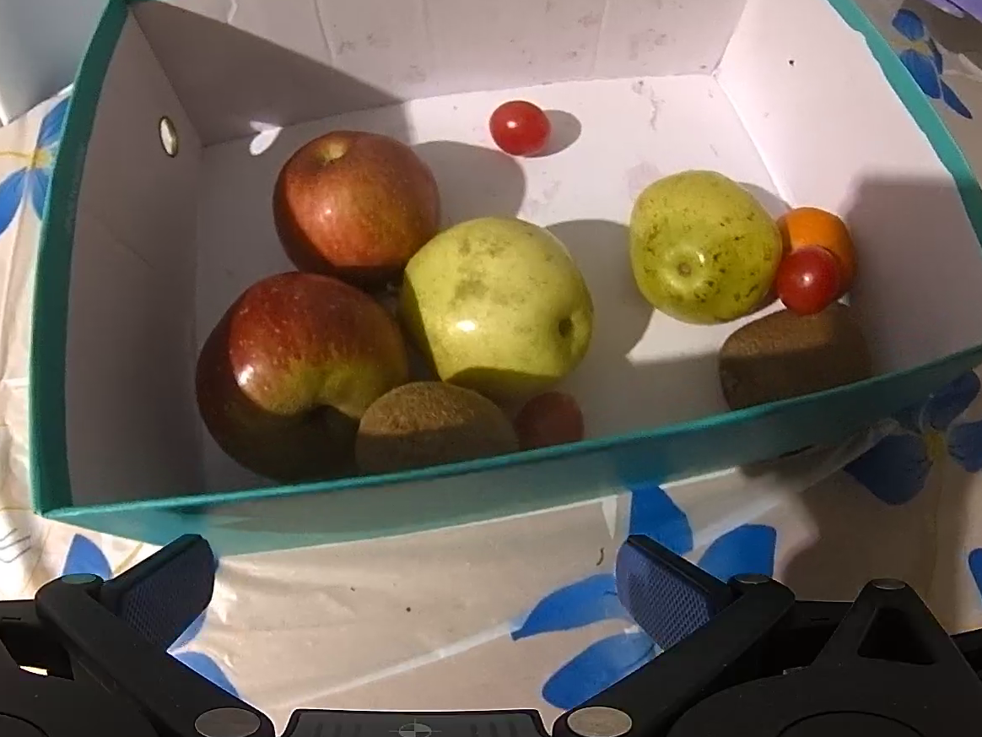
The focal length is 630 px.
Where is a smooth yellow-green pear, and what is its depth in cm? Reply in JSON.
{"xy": [497, 308], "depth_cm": 18.9}
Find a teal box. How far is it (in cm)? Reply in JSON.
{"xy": [675, 38], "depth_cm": 26.1}
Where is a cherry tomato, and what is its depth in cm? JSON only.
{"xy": [520, 129], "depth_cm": 25.6}
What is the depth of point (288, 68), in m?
0.257
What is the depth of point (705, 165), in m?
0.266
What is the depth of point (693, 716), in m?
0.058
